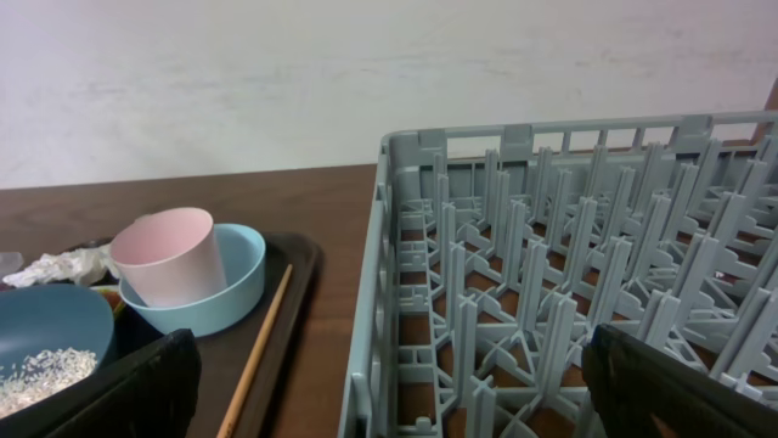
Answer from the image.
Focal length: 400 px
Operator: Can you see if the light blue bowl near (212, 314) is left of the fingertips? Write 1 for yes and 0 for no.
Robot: 1
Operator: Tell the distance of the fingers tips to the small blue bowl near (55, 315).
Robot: Right now, the small blue bowl near (55, 315) is 0.353 m from the gripper tips.
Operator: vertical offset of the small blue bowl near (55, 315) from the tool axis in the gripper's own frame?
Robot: In gripper coordinates, the vertical correction needed to align with the small blue bowl near (55, 315) is 0.134 m down.
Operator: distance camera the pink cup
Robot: The camera sees the pink cup at a depth of 0.289 m.
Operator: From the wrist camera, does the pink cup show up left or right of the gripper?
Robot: To center on the pink cup, the arm must translate left.
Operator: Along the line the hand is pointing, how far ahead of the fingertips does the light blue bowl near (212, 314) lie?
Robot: The forward offset of the light blue bowl near (212, 314) from the gripper's fingertips along the gripper's pointing direction is 0.178 m.
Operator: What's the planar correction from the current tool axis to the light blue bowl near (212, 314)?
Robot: The in-plane displacement from the gripper axis to the light blue bowl near (212, 314) amounts to 0.138 m left and 0.127 m down.
